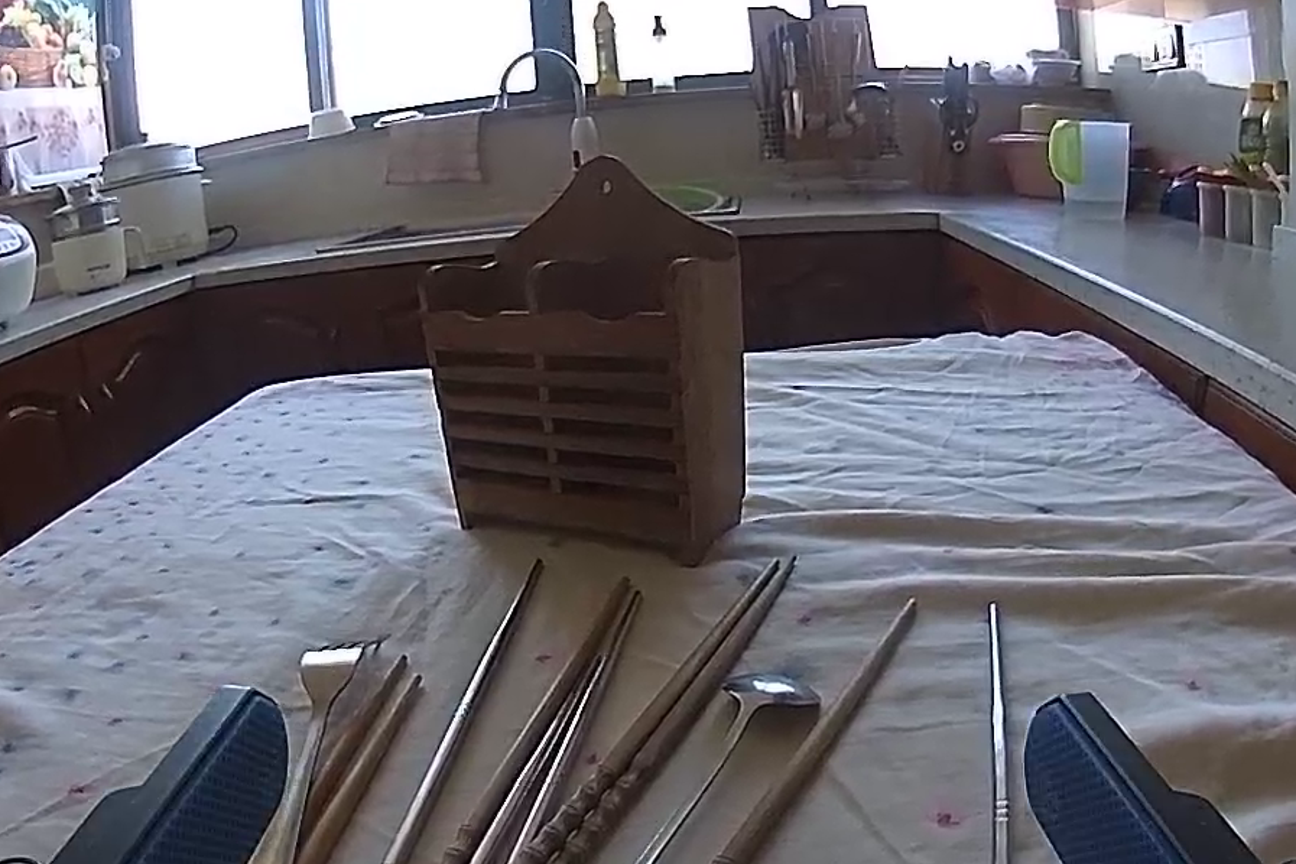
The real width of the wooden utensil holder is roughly 154 mm.
